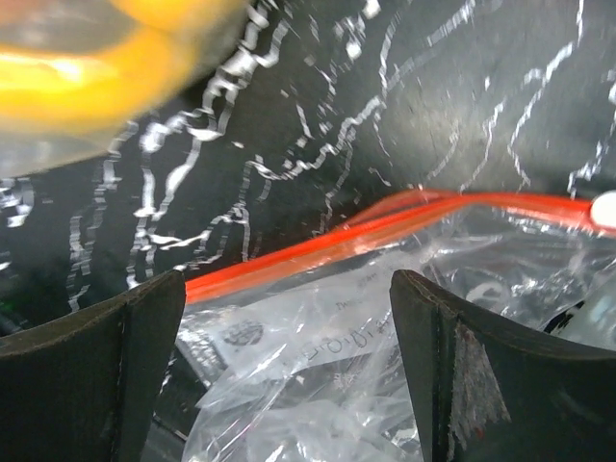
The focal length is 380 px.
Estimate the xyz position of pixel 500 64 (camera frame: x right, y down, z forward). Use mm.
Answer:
(93, -83, 182)

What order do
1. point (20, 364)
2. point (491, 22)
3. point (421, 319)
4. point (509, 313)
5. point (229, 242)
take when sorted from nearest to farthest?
point (20, 364) < point (421, 319) < point (491, 22) < point (509, 313) < point (229, 242)

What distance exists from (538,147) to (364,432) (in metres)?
0.193

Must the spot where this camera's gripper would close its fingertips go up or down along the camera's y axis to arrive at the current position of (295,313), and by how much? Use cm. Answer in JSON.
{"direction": "down", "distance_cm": 3.1}

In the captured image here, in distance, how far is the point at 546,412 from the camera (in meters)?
0.059

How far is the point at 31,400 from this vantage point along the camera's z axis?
0.063 meters

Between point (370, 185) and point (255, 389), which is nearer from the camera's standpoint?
point (370, 185)

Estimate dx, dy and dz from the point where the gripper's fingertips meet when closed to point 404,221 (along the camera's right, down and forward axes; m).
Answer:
(0.060, -0.024, 0.056)

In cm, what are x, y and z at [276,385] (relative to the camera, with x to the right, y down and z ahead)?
(-2.1, 9.8, 24.5)

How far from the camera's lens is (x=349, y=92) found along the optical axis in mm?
201

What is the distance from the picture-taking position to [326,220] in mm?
218

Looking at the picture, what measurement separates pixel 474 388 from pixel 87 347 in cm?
8.3

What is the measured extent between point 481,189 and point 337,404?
6.11 inches

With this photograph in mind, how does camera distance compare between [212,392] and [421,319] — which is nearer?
[421,319]

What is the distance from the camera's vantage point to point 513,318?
0.199 m

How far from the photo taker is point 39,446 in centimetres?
6.8

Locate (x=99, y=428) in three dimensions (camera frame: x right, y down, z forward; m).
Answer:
(-0.047, 0.044, 0.085)

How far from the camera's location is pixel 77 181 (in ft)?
0.840

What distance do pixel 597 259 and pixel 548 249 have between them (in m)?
0.023

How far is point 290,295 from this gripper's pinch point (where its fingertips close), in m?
0.080

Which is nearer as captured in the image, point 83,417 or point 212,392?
point 83,417

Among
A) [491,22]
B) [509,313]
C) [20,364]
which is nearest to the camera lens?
[20,364]

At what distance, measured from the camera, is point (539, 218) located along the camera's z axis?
6.85 inches

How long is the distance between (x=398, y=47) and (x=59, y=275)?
0.904 ft

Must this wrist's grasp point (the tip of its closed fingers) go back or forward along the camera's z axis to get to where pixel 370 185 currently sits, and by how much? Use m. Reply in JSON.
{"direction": "forward", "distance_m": 0.059}

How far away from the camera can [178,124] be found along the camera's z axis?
0.229m
